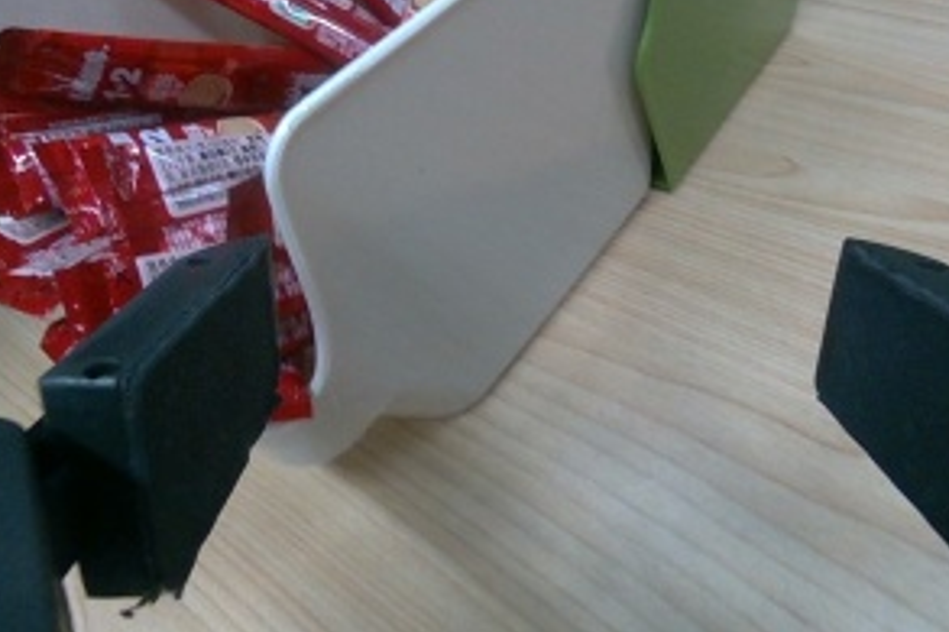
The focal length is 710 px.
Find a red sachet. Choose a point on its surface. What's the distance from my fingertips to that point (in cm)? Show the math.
Where the fingertips would meet: at (533, 300), depth: about 11.2 cm
Red sachet: at (127, 72), depth: about 17.9 cm
Forward = object depth - fingertip depth = 17.9 - 11.2 = 6.7 cm
Right of the fingertips: about -9.8 cm
Down from the fingertips: about -5.3 cm
Distance = sqrt(forward^2 + right^2 + down^2) = sqrt(6.7^2 + (-9.8)^2 + (-5.3)^2) = 13.0 cm
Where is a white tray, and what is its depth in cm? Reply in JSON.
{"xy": [458, 173], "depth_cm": 13.8}
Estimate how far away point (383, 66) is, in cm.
10.9
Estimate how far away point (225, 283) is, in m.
0.080
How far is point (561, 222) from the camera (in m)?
0.187
